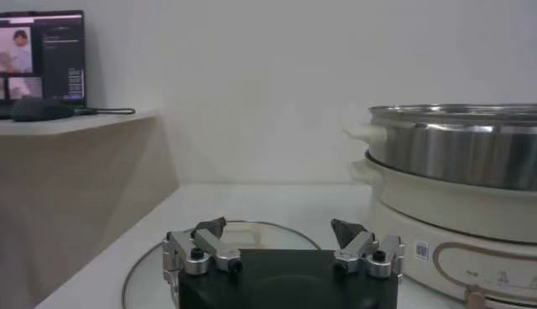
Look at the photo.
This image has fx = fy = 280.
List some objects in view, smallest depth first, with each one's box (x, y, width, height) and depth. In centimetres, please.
1. stainless steel steamer pot: [346, 104, 191, 87], 27.2 cm
2. white electric cooker: [345, 105, 192, 204], 29.4 cm
3. black computer mouse: [12, 97, 62, 25], 47.3 cm
4. black laptop: [0, 11, 86, 108], 71.9 cm

